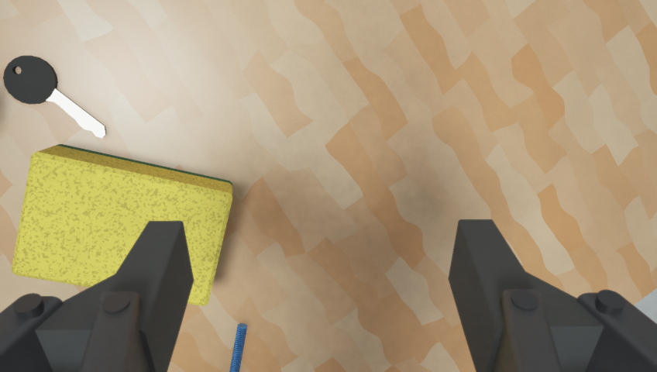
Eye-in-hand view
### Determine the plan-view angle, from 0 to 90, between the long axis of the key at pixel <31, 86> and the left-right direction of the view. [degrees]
32°

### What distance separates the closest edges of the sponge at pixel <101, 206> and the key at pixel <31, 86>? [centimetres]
0.8 centimeters

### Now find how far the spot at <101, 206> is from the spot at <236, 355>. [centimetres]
11.9 centimeters

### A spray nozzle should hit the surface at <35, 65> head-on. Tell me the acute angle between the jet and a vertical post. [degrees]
0°

